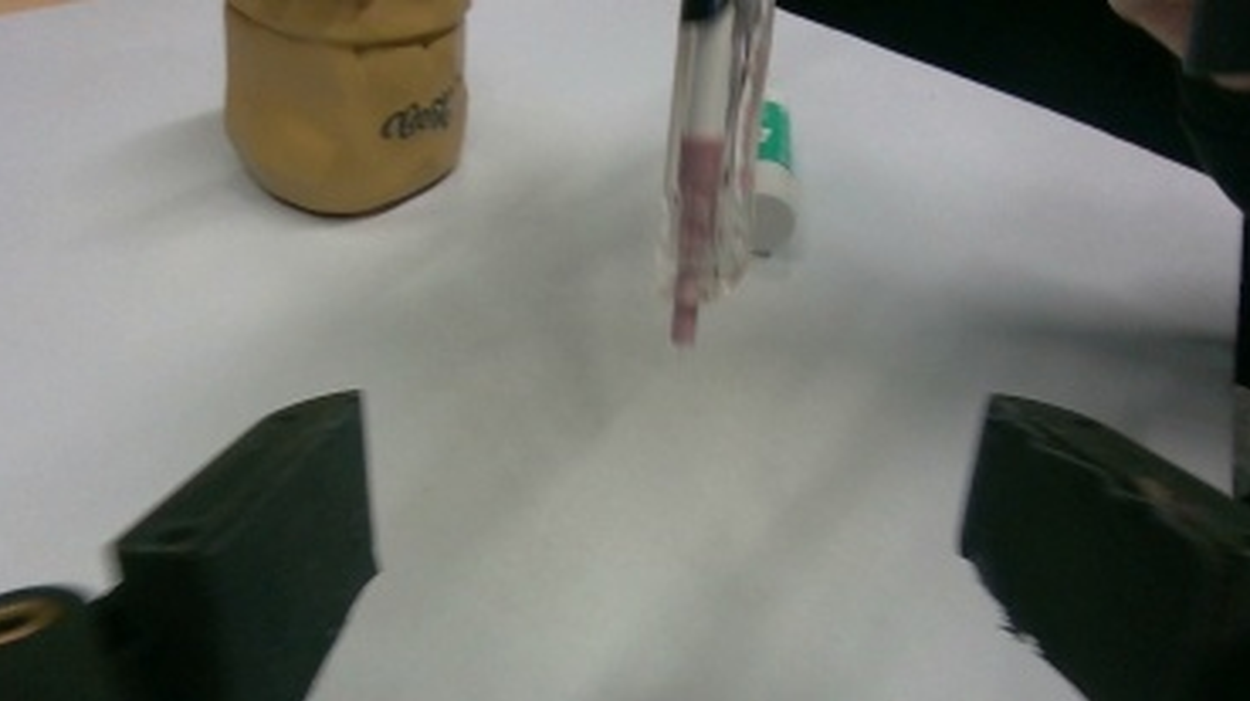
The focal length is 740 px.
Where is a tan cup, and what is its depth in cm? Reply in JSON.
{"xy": [343, 66], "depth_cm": 22.0}
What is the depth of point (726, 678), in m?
0.165
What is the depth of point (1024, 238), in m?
0.323
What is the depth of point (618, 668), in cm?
16.3
